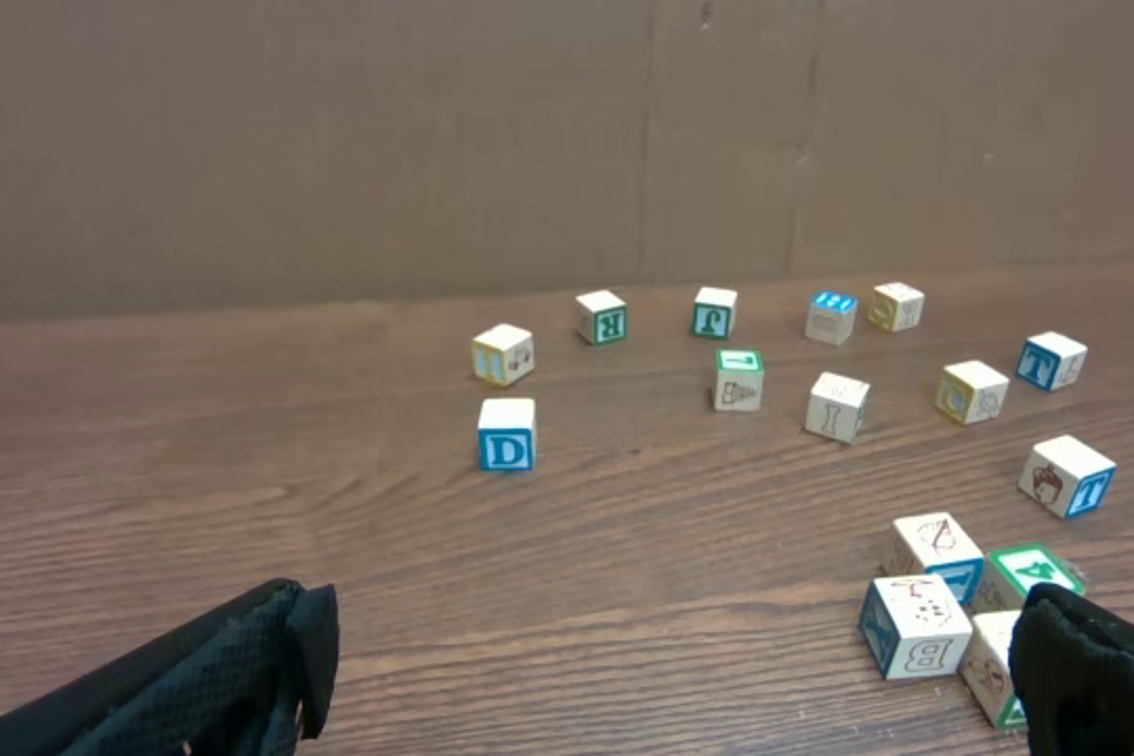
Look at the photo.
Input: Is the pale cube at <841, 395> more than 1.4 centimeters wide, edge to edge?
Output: Yes.
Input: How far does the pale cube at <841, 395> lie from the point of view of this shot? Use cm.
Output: 41.8 centimeters.
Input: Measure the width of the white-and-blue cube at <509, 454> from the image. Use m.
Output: 0.031 meters.
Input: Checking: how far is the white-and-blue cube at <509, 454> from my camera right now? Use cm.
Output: 38.5 centimeters.
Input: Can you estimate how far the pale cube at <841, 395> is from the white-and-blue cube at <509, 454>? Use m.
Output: 0.202 meters.
